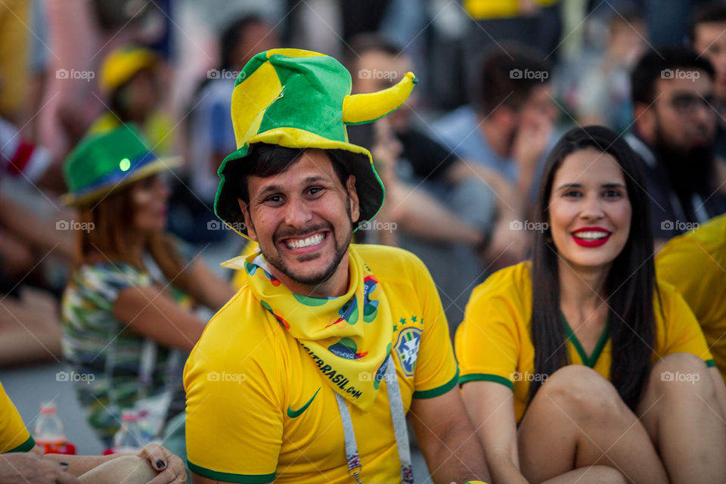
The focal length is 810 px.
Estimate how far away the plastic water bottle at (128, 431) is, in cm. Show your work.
Edges: (128, 409), (128, 453)
True span ≈ 16.2 cm
Apparent span = 453 − 409 = 44 px
Depth = focal length × true span / apparent span = 810 × 16.2 / 44 = 298.2 cm
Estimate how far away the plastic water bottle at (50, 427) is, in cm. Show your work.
Edges: (43, 402), (57, 453)
True span ≈ 17.8 cm
Apparent span = √((57 − 43)² + (453 − 402)²) = 53 px
Depth = focal length × true span / apparent span = 810 × 17.8 / 53 = 272.0 cm
